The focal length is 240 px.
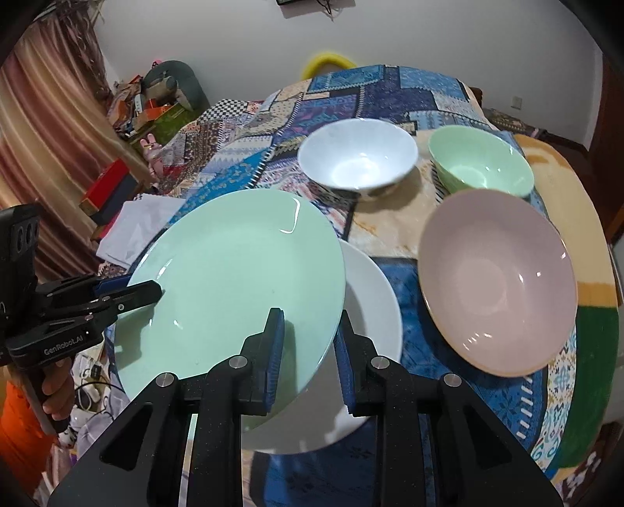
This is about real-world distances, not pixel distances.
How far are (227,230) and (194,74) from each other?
180.2cm

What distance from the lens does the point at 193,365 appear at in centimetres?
12.9

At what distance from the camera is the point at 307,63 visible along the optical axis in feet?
3.65

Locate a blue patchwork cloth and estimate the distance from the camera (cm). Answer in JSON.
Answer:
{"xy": [390, 90], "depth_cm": 49.9}

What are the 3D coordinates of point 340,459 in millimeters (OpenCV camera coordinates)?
(25, 143, 127)

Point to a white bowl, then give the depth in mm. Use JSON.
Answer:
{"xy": [357, 156], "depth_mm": 309}

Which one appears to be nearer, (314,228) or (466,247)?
(314,228)

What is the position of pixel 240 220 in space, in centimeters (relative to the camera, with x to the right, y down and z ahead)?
(-5.0, -3.0, 18.1)

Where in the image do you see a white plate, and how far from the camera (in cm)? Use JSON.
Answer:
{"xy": [371, 296], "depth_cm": 18.0}

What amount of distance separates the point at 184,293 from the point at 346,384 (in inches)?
5.47

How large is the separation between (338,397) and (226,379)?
10.9 centimetres

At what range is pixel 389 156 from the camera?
0.28 meters

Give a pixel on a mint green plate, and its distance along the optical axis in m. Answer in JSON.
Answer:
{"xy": [238, 281], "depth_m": 0.158}

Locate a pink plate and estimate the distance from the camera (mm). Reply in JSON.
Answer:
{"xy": [499, 281], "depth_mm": 168}

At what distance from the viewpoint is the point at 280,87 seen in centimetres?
129.6

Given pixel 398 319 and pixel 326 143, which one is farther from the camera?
pixel 326 143

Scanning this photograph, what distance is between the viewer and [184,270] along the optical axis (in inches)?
6.91

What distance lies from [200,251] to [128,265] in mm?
656

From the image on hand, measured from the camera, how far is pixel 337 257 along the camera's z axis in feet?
0.42

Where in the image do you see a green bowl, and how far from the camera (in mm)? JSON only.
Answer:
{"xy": [480, 164], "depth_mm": 246}

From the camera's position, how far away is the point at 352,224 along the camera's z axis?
24.2 cm

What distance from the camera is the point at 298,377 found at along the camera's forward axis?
0.339 ft

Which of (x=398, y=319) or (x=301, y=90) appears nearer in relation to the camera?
(x=398, y=319)
